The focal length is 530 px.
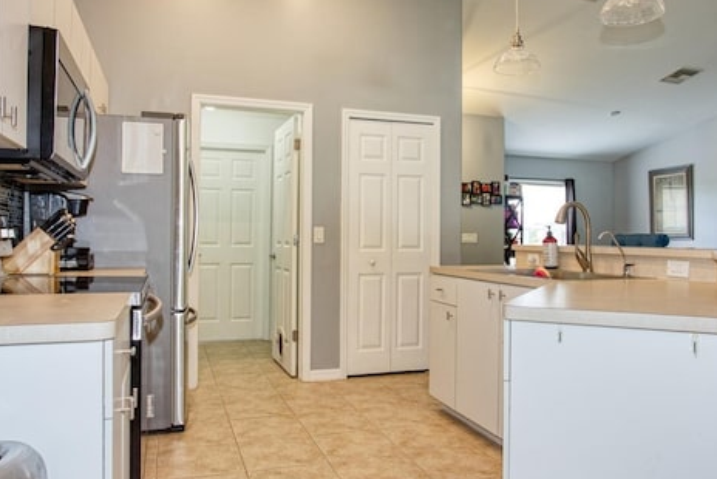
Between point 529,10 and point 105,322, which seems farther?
point 529,10

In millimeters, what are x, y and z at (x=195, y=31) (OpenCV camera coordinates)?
(-1109, -1416, 3625)

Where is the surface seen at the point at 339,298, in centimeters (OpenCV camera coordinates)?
(-14, 44, 397)

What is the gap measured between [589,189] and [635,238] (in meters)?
3.91

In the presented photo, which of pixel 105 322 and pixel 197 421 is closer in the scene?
pixel 105 322

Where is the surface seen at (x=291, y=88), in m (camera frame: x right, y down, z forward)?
(-0.48, -1.09, 3.84)

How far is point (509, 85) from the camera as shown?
616 cm

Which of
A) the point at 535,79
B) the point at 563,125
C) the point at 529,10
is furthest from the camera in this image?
the point at 563,125

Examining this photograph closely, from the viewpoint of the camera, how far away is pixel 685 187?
7.69 meters

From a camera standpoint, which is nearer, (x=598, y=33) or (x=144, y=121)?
(x=144, y=121)

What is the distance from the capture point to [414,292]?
13.6 feet

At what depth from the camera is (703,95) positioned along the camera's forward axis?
6456 millimetres

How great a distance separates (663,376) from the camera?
133 cm

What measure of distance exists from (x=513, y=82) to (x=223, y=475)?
5.24 meters

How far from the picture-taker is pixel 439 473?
2367 mm

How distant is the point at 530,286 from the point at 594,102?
17.0ft

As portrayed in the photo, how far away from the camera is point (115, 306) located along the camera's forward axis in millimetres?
1329

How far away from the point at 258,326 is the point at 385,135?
252 cm

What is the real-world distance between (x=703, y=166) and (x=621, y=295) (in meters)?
7.05

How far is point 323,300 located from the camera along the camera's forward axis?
3935 mm

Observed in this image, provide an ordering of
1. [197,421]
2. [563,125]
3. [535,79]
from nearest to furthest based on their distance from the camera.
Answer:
1. [197,421]
2. [535,79]
3. [563,125]

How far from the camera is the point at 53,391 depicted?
1.09 m

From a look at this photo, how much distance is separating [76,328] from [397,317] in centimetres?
317
